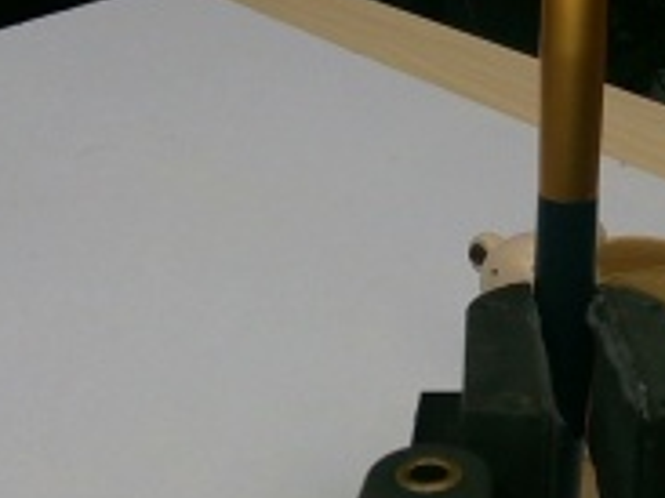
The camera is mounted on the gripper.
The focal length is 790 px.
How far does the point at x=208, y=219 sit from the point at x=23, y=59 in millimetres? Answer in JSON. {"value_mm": 232}
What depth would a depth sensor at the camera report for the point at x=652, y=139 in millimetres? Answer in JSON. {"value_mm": 427}
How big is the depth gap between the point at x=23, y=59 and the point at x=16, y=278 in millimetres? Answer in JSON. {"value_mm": 179}
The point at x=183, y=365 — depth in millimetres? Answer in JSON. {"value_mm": 306}
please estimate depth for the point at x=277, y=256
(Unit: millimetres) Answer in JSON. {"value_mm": 353}
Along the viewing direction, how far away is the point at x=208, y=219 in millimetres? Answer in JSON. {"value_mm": 381}
